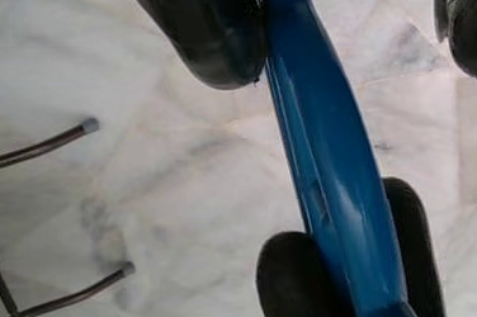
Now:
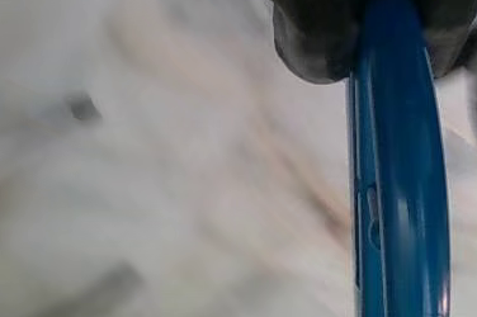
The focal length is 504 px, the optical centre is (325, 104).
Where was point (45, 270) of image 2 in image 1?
[6, 112]
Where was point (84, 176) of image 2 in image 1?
[49, 24]
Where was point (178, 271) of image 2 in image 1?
[138, 127]
